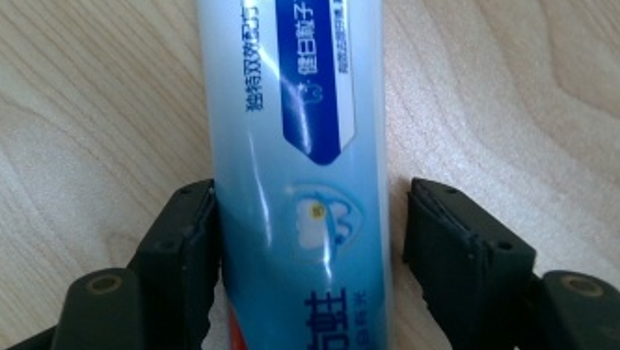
| the point at (x=304, y=164) depth value | 6.8 centimetres |
| the point at (x=492, y=347) vs the point at (x=416, y=175) nearer camera | the point at (x=492, y=347) |
| the point at (x=148, y=121) z-depth | 11.2 centimetres |
